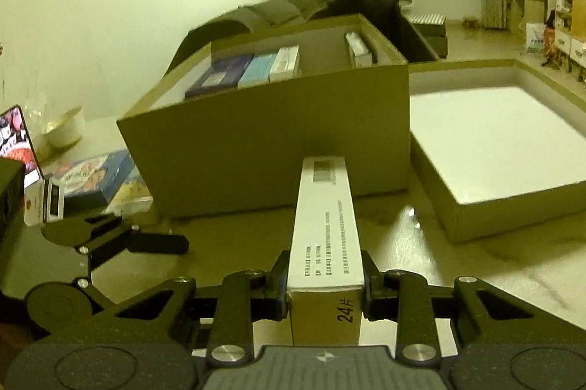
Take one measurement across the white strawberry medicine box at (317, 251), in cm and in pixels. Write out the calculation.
Physical span ≈ 2.6 cm
Endpoints: (291, 251), (360, 251)
Span in the image = 360 - 291 = 69 px
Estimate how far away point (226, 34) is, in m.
1.101
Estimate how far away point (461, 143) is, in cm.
32.7
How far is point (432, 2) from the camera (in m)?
3.863
